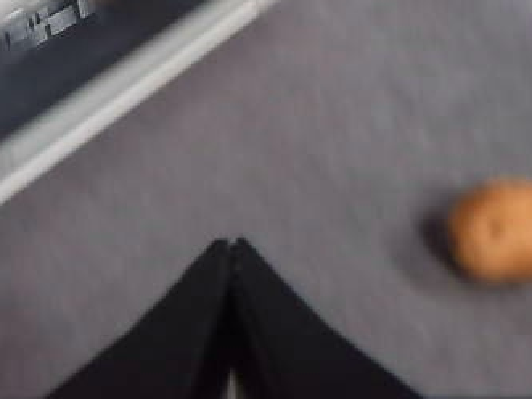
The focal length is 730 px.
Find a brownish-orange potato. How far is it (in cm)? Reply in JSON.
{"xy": [518, 229], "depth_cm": 44.6}
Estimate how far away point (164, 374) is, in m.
0.085
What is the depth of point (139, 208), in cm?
46.5
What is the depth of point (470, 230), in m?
0.455
